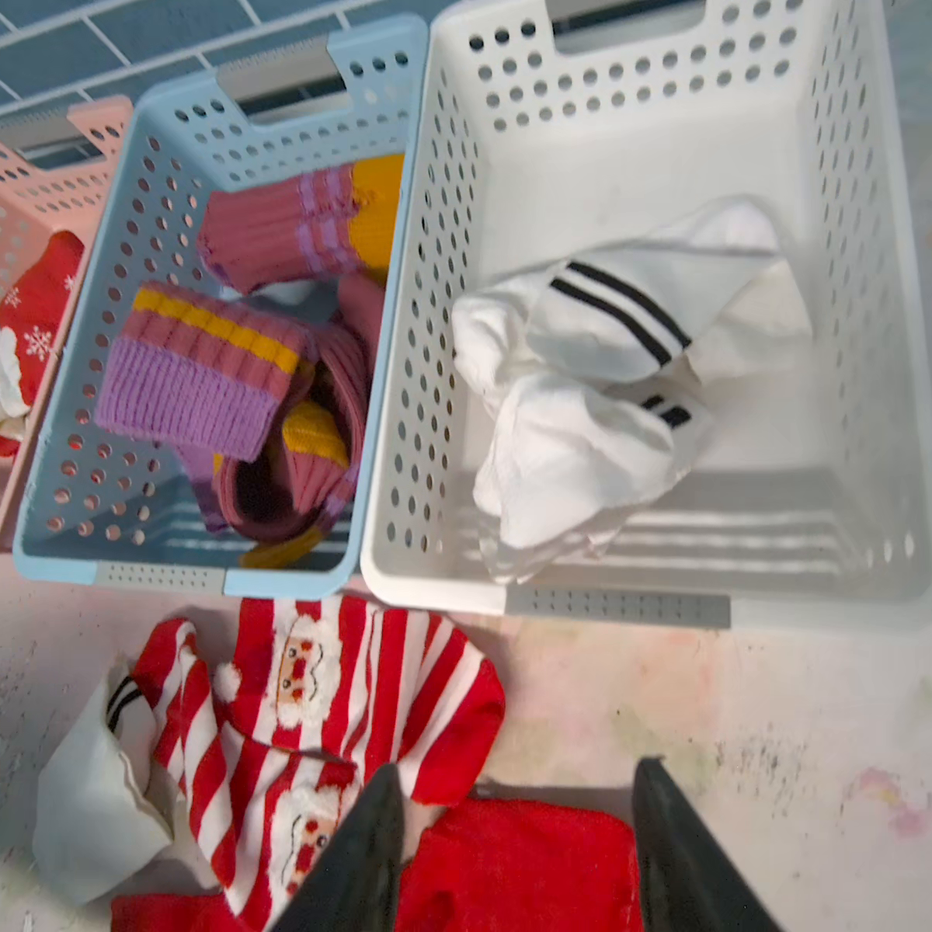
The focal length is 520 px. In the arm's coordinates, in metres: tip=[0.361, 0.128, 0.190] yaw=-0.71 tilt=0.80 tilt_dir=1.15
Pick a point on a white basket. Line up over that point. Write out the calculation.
White basket: pixel (582, 140)
Going straight down, the gripper lands at: (609, 703)
Error right in the image ≈ 0.001 m
Error up in the image ≈ 0.319 m
Image right, in the arm's axes = (cos(yaw), sin(yaw)) = (cos(-0.71), sin(-0.71)) = (0.758, -0.652)
Image up, in the arm's axes = (-sin(yaw), cos(yaw)) = (0.652, 0.758)
Move = error right · image right + error up · image up = 0.001 · (0.758, -0.652) + 0.319 · (0.652, 0.758) = (0.209, 0.241) m
New position = tip + move = (0.361, 0.128) + (0.209, 0.241) = (0.570, 0.369) m
Distance to move = √(0.209² + 0.241²) = 0.319 m
Lined up before the move (within 0.02 m)? 0.319 ≥ 0.02, so no
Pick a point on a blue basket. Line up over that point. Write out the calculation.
Blue basket: pixel (110, 519)
Going straight down, the gripper lands at: (609, 703)
Error right in the image ≈ -0.294 m
Error up in the image ≈ 0.094 m
Image right, in the arm's axes = (cos(yaw), sin(yaw)) = (cos(-0.71), sin(-0.71)) = (0.758, -0.652)
Image up, in the arm's axes = (-sin(yaw), cos(yaw)) = (0.652, 0.758)
Move = error right · image right + error up · image up = -0.294 · (0.758, -0.652) + 0.094 · (0.652, 0.758) = (-0.162, 0.263) m
New position = tip + move = (0.361, 0.128) + (-0.162, 0.263) = (0.199, 0.391) m
Distance to move = √((-0.162)² + 0.263²) = 0.309 m
Lined up before the move (within 0.02 m)? 0.309 ≥ 0.02, so no
